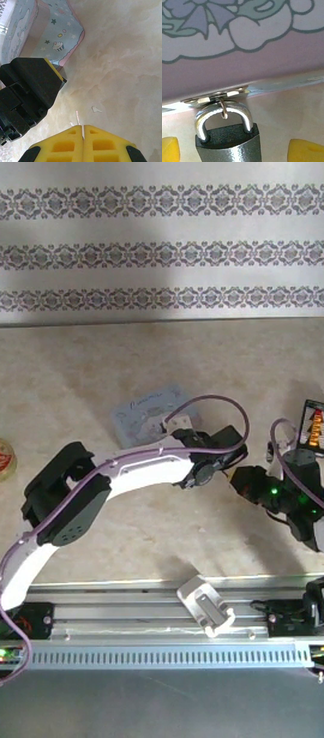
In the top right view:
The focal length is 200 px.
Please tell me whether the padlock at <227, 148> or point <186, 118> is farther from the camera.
Point <186, 118>, by depth.
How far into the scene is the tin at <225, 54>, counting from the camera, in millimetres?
Roughly 53 millimetres from the viewpoint.
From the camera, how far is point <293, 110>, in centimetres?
Estimated at 12.6 centimetres.
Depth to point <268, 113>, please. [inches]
It's 4.9 inches away.
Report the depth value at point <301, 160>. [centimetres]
Around 8.1 centimetres.
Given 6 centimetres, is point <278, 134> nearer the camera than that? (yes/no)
No.
